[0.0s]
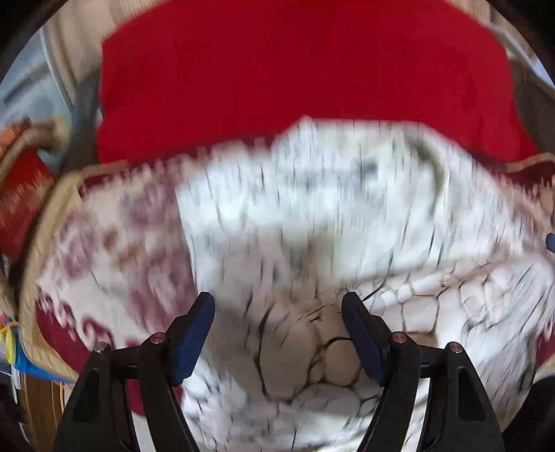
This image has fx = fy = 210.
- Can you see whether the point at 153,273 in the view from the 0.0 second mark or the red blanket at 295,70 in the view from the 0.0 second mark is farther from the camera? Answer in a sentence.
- Checking the point at 153,273 in the view from the 0.0 second mark against the red blanket at 295,70 in the view from the 0.0 second mark, the farther from the camera turns out to be the red blanket at 295,70 in the view from the 0.0 second mark.
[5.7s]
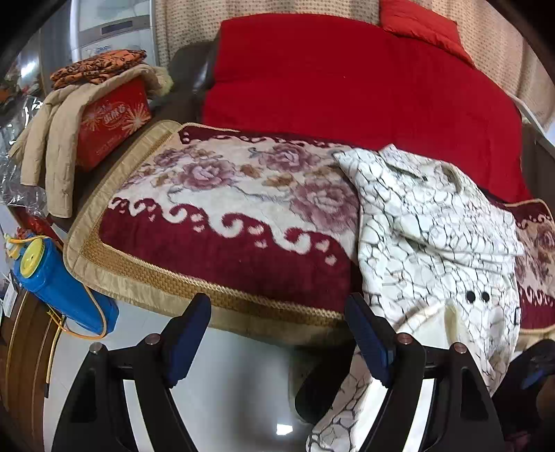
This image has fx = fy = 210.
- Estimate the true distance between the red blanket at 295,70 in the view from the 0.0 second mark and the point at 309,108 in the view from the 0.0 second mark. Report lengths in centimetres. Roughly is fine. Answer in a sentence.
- Measured in 3D, the distance from the red blanket at 295,70 in the view from the 0.0 second mark to the point at 309,108 in the view from the 0.0 second mark is 10 centimetres.
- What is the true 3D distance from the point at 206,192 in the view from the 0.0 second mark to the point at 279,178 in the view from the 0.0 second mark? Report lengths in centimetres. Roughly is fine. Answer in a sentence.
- The segment joining the point at 206,192 in the view from the 0.0 second mark and the point at 279,178 in the view from the 0.0 second mark has a length of 8 centimetres.
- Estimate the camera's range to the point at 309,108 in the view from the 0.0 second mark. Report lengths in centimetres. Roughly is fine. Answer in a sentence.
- Looking through the camera, the point at 309,108 in the view from the 0.0 second mark is about 37 centimetres away.
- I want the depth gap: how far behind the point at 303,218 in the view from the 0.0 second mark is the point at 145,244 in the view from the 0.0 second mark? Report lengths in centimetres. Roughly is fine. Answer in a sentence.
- Along the optical axis, the point at 145,244 in the view from the 0.0 second mark is offset behind the point at 303,218 in the view from the 0.0 second mark by 4 centimetres.
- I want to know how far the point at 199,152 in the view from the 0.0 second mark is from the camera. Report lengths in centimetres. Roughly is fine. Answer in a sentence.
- Along the camera's viewing axis, the point at 199,152 in the view from the 0.0 second mark is 38 centimetres out.
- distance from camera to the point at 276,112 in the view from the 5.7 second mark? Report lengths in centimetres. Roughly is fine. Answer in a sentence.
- From the lens, the point at 276,112 in the view from the 5.7 second mark is about 59 centimetres away.
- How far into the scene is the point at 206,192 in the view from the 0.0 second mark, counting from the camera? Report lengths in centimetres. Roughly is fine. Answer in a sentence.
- The depth of the point at 206,192 in the view from the 0.0 second mark is 22 centimetres.
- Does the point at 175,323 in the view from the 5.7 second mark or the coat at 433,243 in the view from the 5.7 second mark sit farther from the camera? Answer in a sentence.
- Between the point at 175,323 in the view from the 5.7 second mark and the coat at 433,243 in the view from the 5.7 second mark, the more distant from the lens is the coat at 433,243 in the view from the 5.7 second mark.
